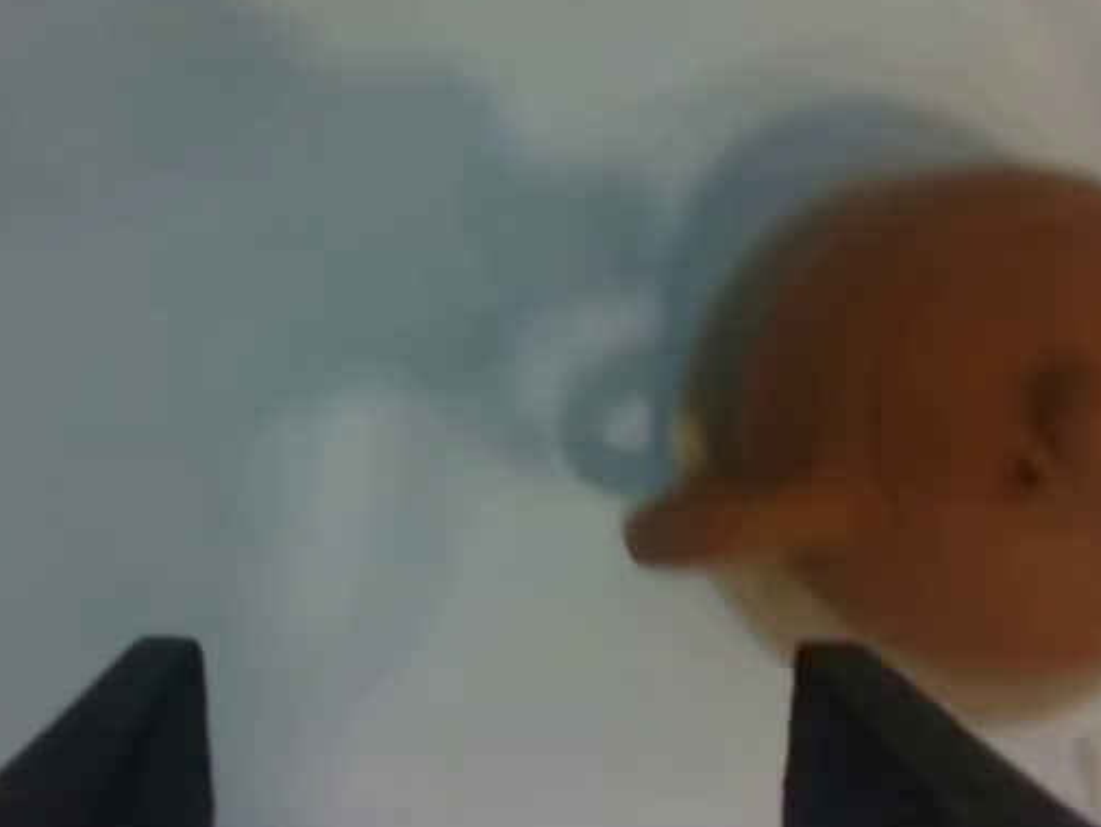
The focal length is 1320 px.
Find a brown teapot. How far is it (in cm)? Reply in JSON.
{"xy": [945, 462], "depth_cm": 20.9}
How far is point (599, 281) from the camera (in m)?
0.27
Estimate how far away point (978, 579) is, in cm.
21.0
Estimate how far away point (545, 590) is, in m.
0.27
